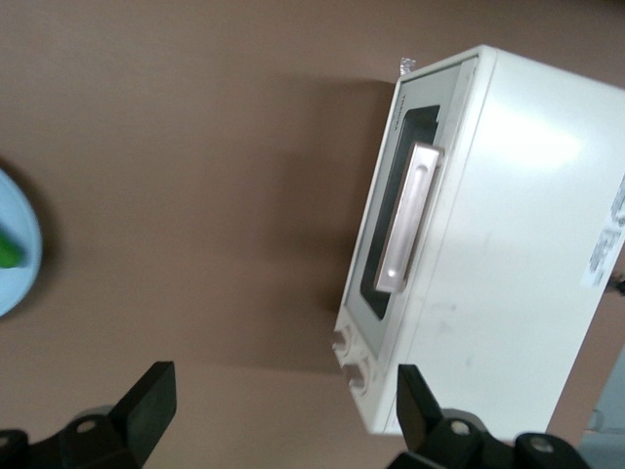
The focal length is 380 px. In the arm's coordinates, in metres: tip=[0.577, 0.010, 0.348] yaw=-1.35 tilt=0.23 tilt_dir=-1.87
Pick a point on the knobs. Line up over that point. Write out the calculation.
Knobs: at (353, 369)
Going straight down, the gripper lands at: (256, 213)
Error right in the picture ~ 0.089 m
Error up in the picture ~ -0.153 m
Picture right, in the arm's axes = (cos(yaw), sin(yaw)) = (cos(-1.35), sin(-1.35)) = (0.219, -0.976)
Picture up, in the arm's axes = (-sin(yaw), cos(yaw)) = (0.976, 0.219)
Move = error right * picture right + error up * picture up = 0.089 * (0.219, -0.976) + (-0.153) * (0.976, 0.219) = (-0.130, -0.120) m
New position = tip + move = (0.577, 0.010) + (-0.130, -0.120) = (0.447, -0.110) m
Length of the move = sqrt((-0.130)**2 + (-0.120)**2) = 0.177 m
Lined up before moving (within 0.02 m)? 0.177 >= 0.02, so no
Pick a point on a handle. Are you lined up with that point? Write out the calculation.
Handle: at (411, 220)
Going straight down, the gripper lands at: (256, 213)
Error right in the picture ~ 0.125 m
Error up in the picture ~ 0.021 m
Picture right, in the arm's axes = (cos(yaw), sin(yaw)) = (cos(-1.35), sin(-1.35)) = (0.219, -0.976)
Picture up, in the arm's axes = (-sin(yaw), cos(yaw)) = (0.976, 0.219)
Move = error right * picture right + error up * picture up = 0.125 * (0.219, -0.976) + 0.021 * (0.976, 0.219) = (0.048, -0.117) m
New position = tip + move = (0.577, 0.010) + (0.048, -0.117) = (0.625, -0.107) m
Length of the move = sqrt(0.048**2 + (-0.117)**2) = 0.126 m
Lined up (within 0.02 m)? 0.126 >= 0.02, so no
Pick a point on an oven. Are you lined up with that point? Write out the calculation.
Oven: at (518, 245)
Going straight down, the gripper lands at: (256, 213)
Error right in the picture ~ 0.221 m
Error up in the picture ~ -0.005 m
Picture right, in the arm's axes = (cos(yaw), sin(yaw)) = (cos(-1.35), sin(-1.35)) = (0.219, -0.976)
Picture up, in the arm's axes = (-sin(yaw), cos(yaw)) = (0.976, 0.219)
Move = error right * picture right + error up * picture up = 0.221 * (0.219, -0.976) + (-0.005) * (0.976, 0.219) = (0.044, -0.217) m
New position = tip + move = (0.577, 0.010) + (0.044, -0.217) = (0.621, -0.207) m
Length of the move = sqrt(0.044**2 + (-0.217)**2) = 0.221 m
Lined up (within 0.02 m)? 0.221 >= 0.02, so no
